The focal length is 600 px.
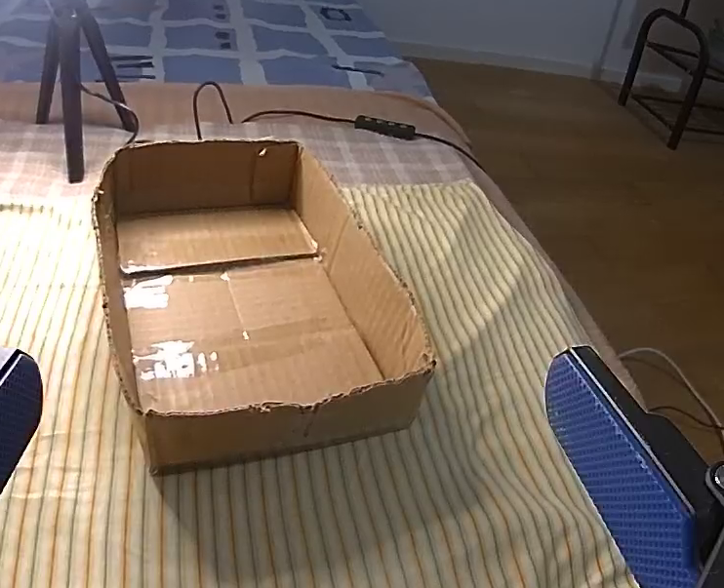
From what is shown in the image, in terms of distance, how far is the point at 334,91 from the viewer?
0.74 meters

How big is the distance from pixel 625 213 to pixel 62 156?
4.088 ft

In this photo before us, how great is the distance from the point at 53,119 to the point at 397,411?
0.49 meters

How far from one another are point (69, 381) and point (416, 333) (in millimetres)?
213

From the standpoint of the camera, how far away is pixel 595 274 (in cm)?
114.4

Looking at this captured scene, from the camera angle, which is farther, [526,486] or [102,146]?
[102,146]

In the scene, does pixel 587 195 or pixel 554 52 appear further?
pixel 554 52

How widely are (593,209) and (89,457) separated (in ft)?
4.19

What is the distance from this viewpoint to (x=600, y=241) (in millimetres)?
1241

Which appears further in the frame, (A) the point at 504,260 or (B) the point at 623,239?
(B) the point at 623,239

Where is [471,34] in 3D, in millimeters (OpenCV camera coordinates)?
(391, -863, 1881)

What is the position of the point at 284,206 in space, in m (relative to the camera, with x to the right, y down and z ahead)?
(-0.067, -0.076, 0.512)

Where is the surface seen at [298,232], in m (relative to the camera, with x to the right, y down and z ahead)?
(-0.052, -0.050, 0.489)

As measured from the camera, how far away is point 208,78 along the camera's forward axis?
0.75 metres

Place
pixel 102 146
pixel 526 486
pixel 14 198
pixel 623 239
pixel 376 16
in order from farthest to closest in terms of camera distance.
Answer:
pixel 376 16
pixel 623 239
pixel 102 146
pixel 14 198
pixel 526 486

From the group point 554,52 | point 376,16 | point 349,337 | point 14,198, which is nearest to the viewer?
point 349,337

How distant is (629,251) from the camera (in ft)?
4.02

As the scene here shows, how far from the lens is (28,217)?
0.44 meters

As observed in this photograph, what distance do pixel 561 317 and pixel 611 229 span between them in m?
0.92

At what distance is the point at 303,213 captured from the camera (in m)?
0.49

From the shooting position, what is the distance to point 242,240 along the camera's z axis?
1.538 feet

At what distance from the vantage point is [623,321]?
1.04 meters

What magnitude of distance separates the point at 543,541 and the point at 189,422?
8.19 inches
